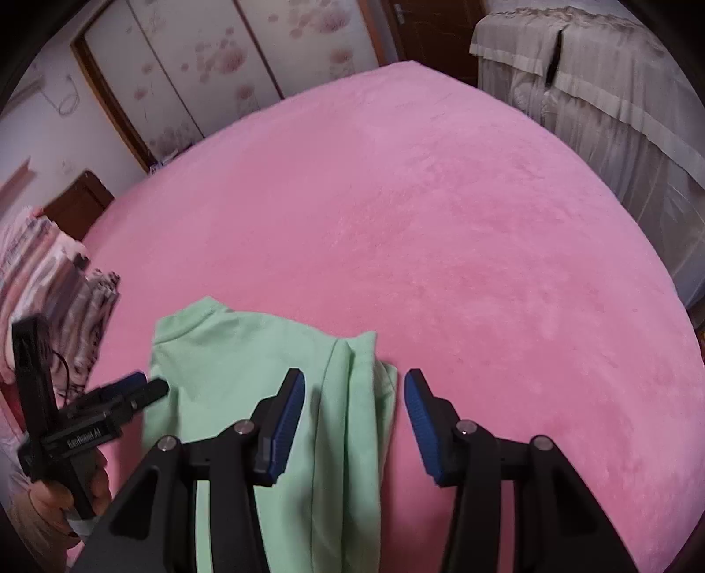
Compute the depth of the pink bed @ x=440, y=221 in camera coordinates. 21.7 centimeters
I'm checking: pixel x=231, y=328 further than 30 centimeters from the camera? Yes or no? No
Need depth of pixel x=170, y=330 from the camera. 19.9 centimeters
